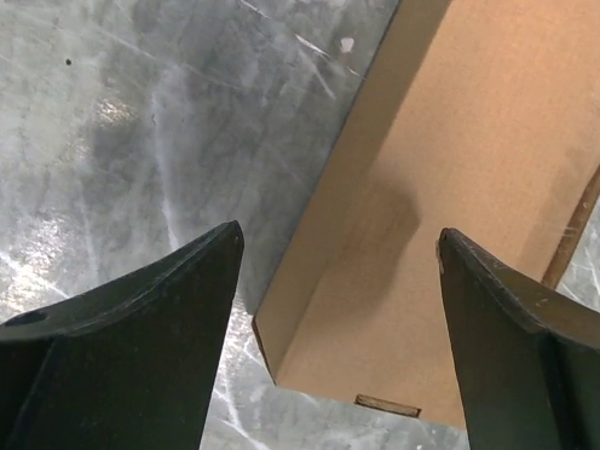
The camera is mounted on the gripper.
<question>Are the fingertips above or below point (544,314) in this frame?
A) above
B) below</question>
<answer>A</answer>
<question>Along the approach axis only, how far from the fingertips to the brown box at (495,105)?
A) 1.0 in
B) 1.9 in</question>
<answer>B</answer>
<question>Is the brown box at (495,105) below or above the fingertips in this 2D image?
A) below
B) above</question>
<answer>B</answer>
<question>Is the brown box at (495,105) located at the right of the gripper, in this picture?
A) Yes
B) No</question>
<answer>A</answer>
